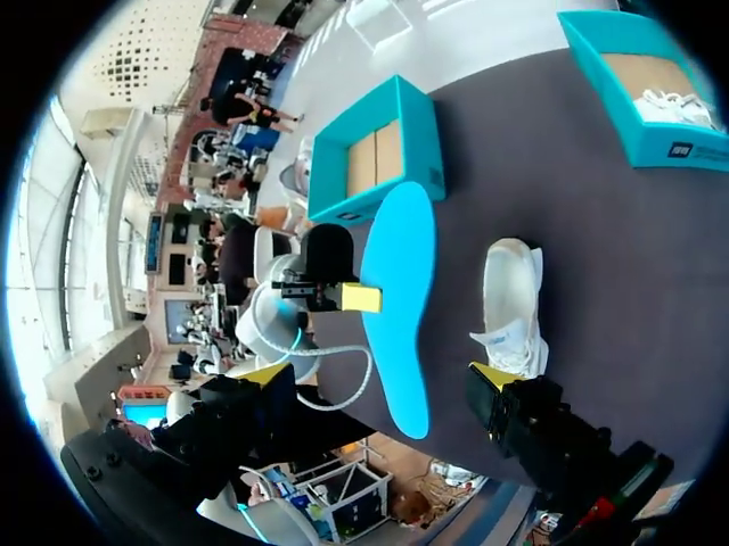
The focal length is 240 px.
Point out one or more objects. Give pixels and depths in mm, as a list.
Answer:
- insole (404,302): 195 mm
- shoe (510,298): 325 mm

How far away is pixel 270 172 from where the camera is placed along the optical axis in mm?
3840

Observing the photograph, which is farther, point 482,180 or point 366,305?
point 482,180

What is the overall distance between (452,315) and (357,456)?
7.374 ft

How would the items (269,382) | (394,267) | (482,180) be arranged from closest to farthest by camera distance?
(269,382) < (394,267) < (482,180)

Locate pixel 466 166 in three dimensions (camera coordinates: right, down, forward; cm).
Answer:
(18.1, -24.2, 45.0)

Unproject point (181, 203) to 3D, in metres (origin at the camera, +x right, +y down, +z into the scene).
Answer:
(-4.901, -1.881, 4.127)

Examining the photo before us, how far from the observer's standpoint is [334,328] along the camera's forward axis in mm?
802

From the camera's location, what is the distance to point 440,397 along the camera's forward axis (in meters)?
0.50

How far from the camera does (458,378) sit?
18.33 inches

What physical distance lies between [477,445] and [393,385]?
1.260 feet

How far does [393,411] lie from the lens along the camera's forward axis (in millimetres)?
235

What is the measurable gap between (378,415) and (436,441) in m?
0.21

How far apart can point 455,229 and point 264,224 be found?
2.32 metres

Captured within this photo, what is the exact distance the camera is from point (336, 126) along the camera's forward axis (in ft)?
1.99

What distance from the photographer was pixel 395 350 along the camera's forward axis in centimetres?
20.9

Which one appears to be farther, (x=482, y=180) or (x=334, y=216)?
(x=334, y=216)

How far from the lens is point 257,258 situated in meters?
1.50
